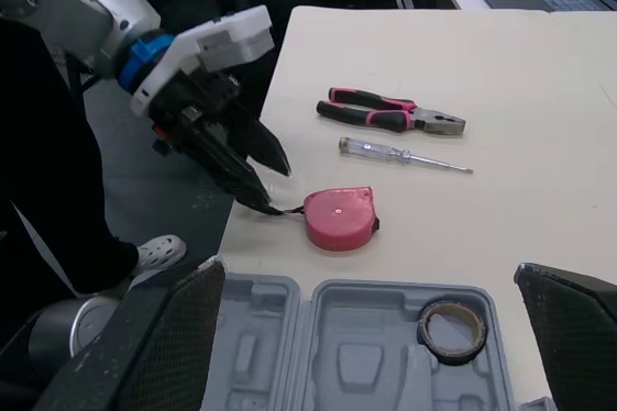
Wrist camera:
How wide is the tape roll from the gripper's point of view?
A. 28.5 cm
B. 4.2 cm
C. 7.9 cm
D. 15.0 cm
B. 4.2 cm
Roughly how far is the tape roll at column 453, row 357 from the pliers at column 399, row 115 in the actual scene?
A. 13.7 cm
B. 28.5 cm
B. 28.5 cm
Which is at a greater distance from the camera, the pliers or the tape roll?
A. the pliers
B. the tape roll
A. the pliers
